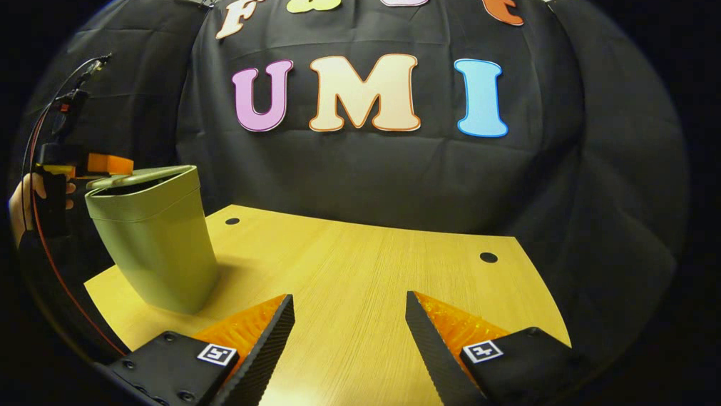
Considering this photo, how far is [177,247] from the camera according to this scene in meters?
0.29

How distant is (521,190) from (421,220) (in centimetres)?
36.5

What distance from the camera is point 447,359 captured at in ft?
0.23

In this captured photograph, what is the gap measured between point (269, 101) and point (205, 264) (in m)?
0.65

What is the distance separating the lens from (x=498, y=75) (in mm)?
528

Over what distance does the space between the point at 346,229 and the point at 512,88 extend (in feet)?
2.45

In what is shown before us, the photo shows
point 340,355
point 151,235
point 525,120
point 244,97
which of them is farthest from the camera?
point 244,97

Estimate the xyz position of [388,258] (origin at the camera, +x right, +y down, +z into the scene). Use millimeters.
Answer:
(73, 159, 581)

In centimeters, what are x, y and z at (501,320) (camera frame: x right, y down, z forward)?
(28.2, 25.2, 34.0)

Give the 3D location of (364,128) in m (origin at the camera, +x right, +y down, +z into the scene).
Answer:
(0.017, -0.261, 0.695)

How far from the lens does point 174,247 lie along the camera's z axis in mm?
279

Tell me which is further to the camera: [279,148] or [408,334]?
[279,148]

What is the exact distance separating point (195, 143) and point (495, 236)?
1.33 meters

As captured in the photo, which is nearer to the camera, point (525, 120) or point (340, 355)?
point (340, 355)

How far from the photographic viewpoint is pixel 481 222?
0.70 metres

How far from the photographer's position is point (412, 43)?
56.5cm

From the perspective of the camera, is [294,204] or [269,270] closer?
[269,270]

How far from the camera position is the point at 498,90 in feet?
1.79

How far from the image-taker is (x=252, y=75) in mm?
697

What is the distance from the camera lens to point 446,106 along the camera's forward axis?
609mm

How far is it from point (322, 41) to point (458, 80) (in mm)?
466

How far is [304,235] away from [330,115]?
1.424 feet

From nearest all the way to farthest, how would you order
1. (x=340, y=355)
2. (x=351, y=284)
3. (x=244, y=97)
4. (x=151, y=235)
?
1. (x=151, y=235)
2. (x=340, y=355)
3. (x=351, y=284)
4. (x=244, y=97)
